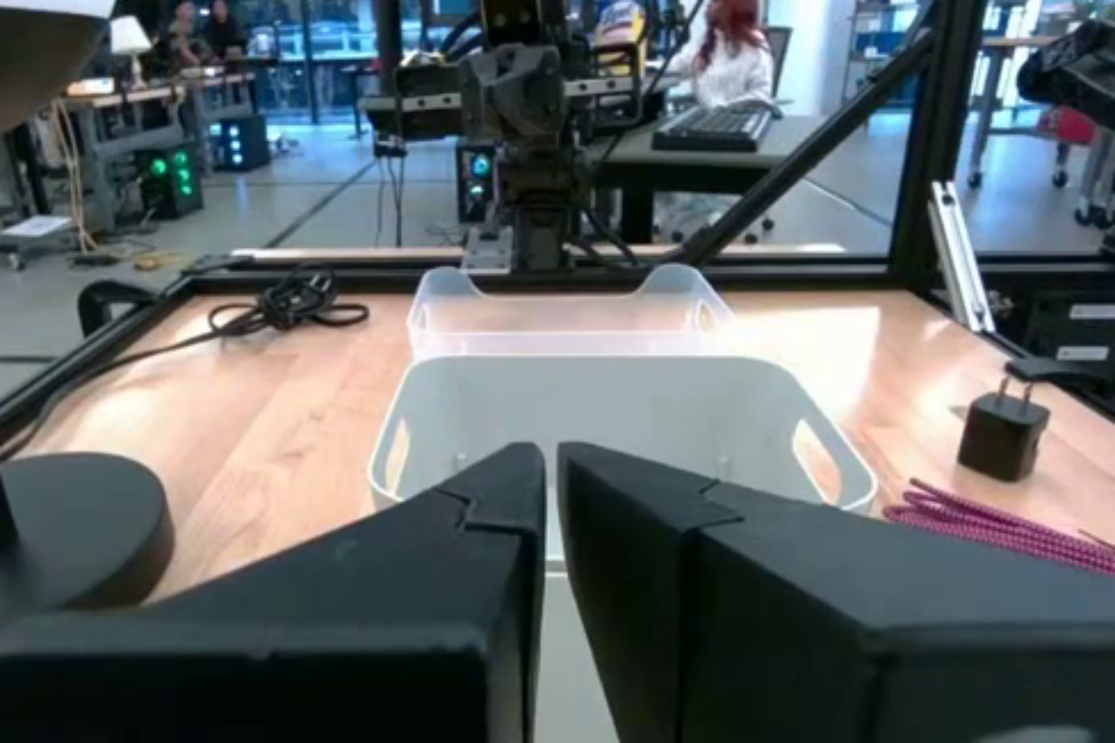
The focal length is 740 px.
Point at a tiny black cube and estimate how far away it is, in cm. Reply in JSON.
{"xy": [999, 429], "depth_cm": 41.3}
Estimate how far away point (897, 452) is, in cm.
45.1
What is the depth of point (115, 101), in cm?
392.6
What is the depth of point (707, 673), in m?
0.06
